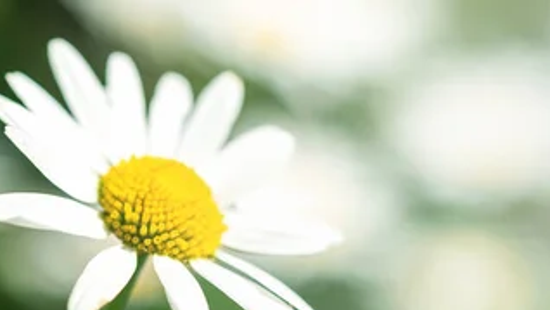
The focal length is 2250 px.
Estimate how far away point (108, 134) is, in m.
0.266
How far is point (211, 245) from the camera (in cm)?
26.6
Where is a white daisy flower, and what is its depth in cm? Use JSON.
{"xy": [156, 189], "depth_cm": 26.3}
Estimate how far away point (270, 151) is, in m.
0.282
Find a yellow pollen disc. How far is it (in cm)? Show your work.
Location: (161, 208)
Edges: (102, 179), (220, 239)
Span in pixels = √((220 - 102)² + (239 - 179)²) = 132 px
True span ≈ 1.5 cm
Depth = focal length × true span / span in pixels = 2250 × 1.5 / 132 = 25.6 cm
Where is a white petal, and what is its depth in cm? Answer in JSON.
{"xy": [44, 213], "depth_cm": 24.0}
